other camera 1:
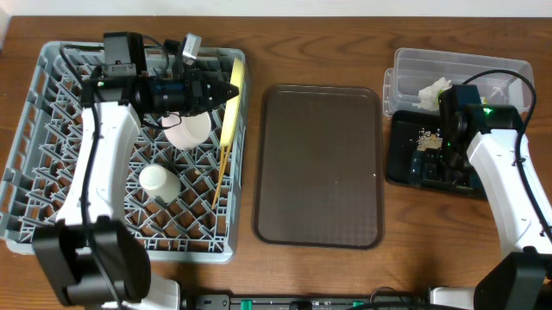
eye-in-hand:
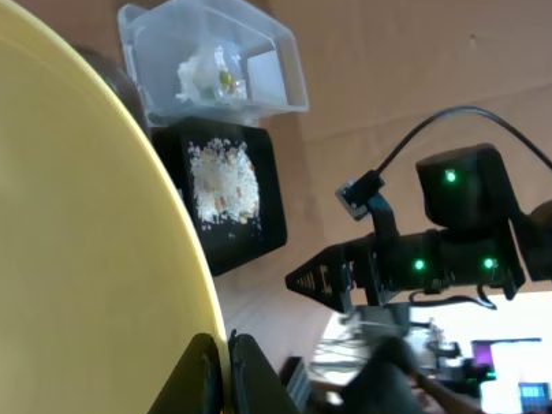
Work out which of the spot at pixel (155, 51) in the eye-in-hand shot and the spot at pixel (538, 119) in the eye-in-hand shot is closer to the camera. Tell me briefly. The spot at pixel (155, 51) in the eye-in-hand shot.
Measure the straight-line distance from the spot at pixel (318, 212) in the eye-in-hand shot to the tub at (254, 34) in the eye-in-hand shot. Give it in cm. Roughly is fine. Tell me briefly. That's roughly 49 centimeters.
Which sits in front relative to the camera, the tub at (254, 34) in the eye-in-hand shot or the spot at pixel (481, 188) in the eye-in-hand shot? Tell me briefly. The nearer one is the spot at pixel (481, 188) in the eye-in-hand shot.
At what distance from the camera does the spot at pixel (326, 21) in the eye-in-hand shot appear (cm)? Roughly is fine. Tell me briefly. I'd estimate 95 centimeters.
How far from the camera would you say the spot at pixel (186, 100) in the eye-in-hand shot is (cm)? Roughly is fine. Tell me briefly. Close to 55 centimeters.
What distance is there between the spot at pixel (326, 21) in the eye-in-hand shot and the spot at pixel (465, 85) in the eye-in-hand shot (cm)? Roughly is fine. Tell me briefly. That's roughly 31 centimeters.
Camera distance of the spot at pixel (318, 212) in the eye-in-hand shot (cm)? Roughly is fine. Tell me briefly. Roughly 106 centimeters.
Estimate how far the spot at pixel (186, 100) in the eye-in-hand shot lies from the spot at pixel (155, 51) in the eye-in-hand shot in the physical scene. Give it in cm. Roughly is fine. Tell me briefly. About 7 centimeters, straight-line.
